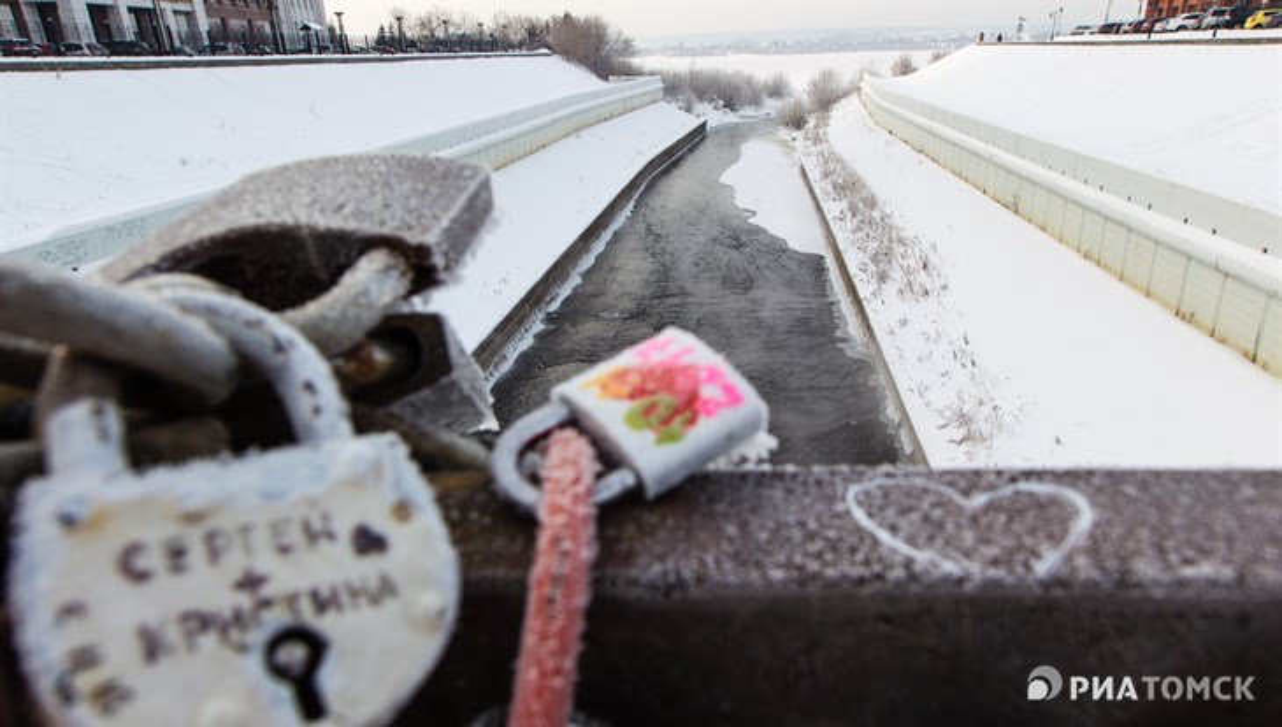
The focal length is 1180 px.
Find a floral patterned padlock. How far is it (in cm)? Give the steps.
Pixel: (643, 417)
Edge pixels: (492, 459), (752, 388)
Size in the image = sqrt((752 - 492)^2 + (459 - 388)^2) = 270 px
Real size ≈ 5.5 cm
Distance from the camera = focal length * real size / size in the image = 1180 * 5.5 / 270 = 24.0 cm
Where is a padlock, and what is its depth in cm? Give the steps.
Pixel: (320, 225)
Edge pixels: (102, 267), (489, 197)
Size in the image = sqrt((489 - 102)^2 + (267 - 197)^2) = 393 px
Real size ≈ 8.6 cm
Distance from the camera = focal length * real size / size in the image = 1180 * 8.6 / 393 = 25.8 cm
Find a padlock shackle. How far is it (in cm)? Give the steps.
Pixel: (246, 336)
Edge pixels: (43, 413), (324, 357)
Size in the image = sqrt((324 - 43)^2 + (413 - 357)^2) = 287 px
Real size ≈ 5.2 cm
Distance from the camera = focal length * real size / size in the image = 1180 * 5.2 / 287 = 21.4 cm
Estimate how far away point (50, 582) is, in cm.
19.7
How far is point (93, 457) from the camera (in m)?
0.201
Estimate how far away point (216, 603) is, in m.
0.203
